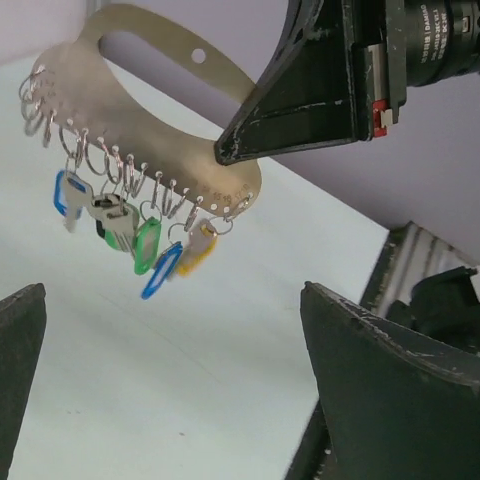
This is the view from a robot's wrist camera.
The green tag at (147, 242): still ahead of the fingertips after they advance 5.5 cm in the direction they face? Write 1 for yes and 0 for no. 1
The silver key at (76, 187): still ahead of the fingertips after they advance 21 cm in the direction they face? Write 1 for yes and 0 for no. 0
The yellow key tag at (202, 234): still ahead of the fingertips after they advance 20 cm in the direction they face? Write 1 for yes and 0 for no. 0
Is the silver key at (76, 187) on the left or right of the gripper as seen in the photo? Left!
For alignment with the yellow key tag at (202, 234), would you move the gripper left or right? For the yellow key tag at (202, 234), it's right.
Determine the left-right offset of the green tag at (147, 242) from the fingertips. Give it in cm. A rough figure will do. Roughly 2 cm left.
